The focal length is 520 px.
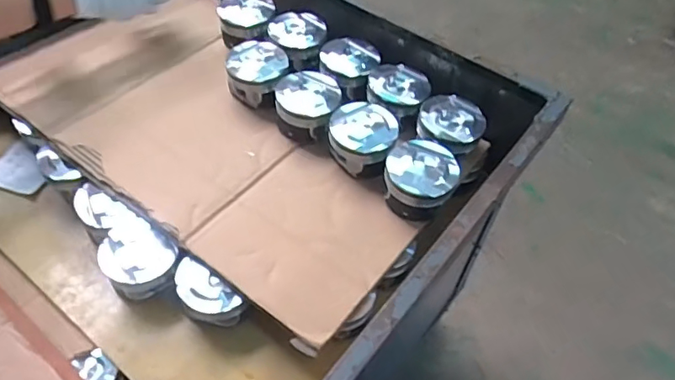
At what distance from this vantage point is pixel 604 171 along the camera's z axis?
140.6 centimetres

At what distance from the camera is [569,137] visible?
1447 millimetres

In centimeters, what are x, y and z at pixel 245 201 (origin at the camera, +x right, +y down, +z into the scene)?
(-11.0, 1.4, 62.5)

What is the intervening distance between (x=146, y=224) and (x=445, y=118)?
385 mm

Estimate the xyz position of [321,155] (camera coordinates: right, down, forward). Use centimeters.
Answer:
(-2.1, -4.4, 67.0)

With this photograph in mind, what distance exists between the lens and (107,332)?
58.5cm

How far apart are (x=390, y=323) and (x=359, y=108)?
0.990ft

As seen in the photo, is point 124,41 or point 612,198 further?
point 612,198

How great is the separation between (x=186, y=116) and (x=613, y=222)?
114.5 centimetres

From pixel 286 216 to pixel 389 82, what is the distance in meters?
0.230

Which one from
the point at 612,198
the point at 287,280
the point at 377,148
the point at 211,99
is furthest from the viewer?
the point at 612,198

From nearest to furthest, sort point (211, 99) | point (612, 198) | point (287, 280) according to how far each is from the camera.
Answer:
point (287, 280) < point (211, 99) < point (612, 198)

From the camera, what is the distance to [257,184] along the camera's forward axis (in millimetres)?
642

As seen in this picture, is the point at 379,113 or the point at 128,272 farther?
the point at 379,113

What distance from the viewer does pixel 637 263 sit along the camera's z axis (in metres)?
1.298

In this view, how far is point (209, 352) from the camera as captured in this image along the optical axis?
576mm

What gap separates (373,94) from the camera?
0.697 meters

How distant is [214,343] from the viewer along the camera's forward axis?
0.583 meters

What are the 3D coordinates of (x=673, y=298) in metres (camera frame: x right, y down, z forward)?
(0.757, 0.243, 1.174)

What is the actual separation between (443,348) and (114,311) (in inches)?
28.53

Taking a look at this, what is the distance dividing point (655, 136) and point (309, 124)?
1182mm

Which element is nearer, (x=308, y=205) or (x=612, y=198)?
(x=308, y=205)

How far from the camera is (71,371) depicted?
56.4 cm
